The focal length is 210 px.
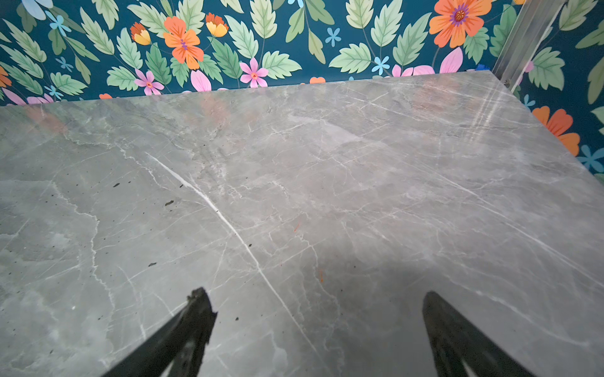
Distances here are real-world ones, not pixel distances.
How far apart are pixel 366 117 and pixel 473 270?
22.4cm

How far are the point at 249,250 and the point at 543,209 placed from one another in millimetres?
277

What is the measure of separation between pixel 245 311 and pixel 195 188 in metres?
0.160

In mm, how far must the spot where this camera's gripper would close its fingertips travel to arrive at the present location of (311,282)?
86

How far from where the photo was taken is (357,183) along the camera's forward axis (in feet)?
0.789

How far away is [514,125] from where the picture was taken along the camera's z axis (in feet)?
0.900

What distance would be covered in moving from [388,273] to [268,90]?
371 mm

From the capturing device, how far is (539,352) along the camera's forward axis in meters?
0.136

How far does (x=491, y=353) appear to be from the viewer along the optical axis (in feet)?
0.199

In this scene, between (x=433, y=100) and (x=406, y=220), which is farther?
(x=433, y=100)

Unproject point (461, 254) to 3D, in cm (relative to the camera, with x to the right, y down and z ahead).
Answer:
(12.7, 5.6, 17.9)

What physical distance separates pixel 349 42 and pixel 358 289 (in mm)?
355

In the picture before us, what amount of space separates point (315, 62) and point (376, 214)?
29.5cm

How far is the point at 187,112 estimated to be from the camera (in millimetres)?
392

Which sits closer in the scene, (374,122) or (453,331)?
(453,331)

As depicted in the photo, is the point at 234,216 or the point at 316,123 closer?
the point at 234,216

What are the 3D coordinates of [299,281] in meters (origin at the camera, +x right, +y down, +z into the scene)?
(-0.010, 0.077, 0.178)

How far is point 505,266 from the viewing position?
170 mm

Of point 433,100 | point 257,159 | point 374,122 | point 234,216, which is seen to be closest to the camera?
point 234,216

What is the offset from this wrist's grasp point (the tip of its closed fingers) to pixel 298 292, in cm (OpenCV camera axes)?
(-1.1, 3.3, 7.7)

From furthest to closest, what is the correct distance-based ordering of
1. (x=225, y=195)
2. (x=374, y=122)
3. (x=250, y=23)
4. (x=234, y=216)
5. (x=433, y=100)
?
(x=250, y=23) > (x=433, y=100) > (x=374, y=122) > (x=225, y=195) > (x=234, y=216)

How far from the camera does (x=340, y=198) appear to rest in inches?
9.06

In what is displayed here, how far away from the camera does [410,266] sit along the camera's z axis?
178 millimetres

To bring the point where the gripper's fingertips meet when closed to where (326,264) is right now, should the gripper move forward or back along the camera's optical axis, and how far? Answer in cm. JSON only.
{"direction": "forward", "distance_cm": 9.0}

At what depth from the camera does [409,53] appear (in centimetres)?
35.7

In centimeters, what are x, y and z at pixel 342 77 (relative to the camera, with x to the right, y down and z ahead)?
(5.7, -18.5, 39.5)

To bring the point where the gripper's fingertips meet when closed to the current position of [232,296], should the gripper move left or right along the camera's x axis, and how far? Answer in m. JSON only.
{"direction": "left", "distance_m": 0.066}
